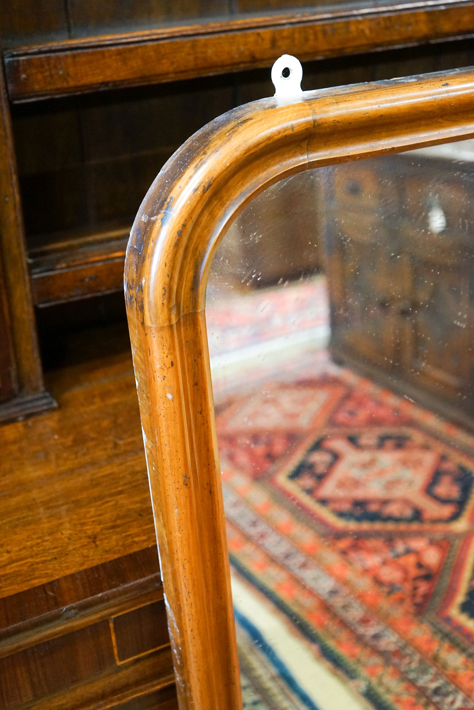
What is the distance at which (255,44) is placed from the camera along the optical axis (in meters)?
1.34

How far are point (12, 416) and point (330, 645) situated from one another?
2.71 feet

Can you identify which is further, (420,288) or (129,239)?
(420,288)

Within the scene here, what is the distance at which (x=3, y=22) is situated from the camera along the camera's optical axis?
4.26ft

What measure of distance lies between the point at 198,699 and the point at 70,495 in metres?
0.54

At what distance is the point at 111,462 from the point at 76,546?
21 centimetres

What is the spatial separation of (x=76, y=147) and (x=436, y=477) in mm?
1162

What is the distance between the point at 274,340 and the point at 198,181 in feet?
0.47

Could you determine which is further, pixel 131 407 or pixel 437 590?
pixel 131 407

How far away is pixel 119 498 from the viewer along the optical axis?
104 cm

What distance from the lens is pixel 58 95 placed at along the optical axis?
1226 mm

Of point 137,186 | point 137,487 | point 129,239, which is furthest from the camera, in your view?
point 137,186

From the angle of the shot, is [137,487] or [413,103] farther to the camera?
[137,487]

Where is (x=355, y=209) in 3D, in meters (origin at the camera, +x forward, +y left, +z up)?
(0.51, -0.08, 0.10)

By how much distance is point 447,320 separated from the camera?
622mm

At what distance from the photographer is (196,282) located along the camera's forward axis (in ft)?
1.46

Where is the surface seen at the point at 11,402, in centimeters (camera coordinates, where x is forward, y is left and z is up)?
(129, 40, -9)

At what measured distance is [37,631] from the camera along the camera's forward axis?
813 mm

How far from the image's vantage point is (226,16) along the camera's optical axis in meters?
1.47

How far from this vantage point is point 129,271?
0.44 metres

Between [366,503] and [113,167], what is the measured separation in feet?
3.85

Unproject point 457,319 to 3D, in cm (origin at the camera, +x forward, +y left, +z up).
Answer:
(63, -19, 3)

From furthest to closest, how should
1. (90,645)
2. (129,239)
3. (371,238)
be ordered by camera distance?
(90,645), (371,238), (129,239)
